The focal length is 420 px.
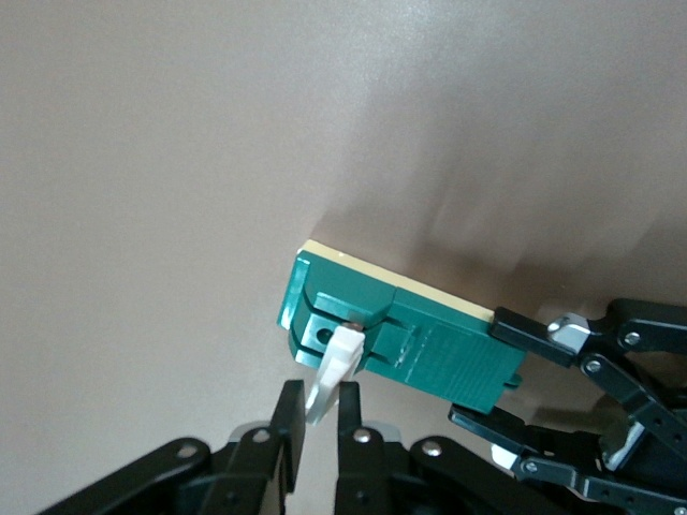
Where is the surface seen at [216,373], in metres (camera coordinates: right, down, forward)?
(-0.084, 0.074, 0.268)

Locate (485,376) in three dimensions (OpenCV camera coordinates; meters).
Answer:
(0.066, 0.055, 0.195)

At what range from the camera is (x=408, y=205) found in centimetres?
20.5

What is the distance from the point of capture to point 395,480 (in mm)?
106

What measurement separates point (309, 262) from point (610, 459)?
161mm

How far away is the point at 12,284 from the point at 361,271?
0.244 m

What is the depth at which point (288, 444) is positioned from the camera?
0.127 m

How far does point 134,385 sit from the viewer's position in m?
0.287

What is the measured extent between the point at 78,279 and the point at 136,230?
0.202 feet

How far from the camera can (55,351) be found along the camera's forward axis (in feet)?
0.957

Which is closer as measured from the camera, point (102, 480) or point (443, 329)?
point (102, 480)

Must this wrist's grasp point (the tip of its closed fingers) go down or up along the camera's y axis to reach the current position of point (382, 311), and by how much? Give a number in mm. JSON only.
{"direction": "up", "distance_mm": 36}

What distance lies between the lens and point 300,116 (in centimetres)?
20.0

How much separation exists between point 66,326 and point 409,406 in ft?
0.772

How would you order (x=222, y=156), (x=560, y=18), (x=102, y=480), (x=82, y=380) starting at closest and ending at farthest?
(x=102, y=480)
(x=560, y=18)
(x=222, y=156)
(x=82, y=380)

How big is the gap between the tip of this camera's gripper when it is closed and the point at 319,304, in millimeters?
44

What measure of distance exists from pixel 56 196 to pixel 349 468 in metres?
0.242

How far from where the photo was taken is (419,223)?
207 millimetres

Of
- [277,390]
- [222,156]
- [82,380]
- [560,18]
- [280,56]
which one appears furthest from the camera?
[82,380]

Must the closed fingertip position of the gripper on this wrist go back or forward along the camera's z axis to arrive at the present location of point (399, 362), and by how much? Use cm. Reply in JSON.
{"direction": "forward", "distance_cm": 3.6}

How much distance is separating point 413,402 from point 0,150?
0.937 feet

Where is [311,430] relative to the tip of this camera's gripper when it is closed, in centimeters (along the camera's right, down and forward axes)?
(-1.2, 5.2, 10.5)

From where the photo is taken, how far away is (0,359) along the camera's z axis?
0.307 meters

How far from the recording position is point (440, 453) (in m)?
0.107

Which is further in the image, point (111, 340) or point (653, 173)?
point (111, 340)

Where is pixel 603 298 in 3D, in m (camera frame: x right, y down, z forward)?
(0.125, 0.019, 0.201)
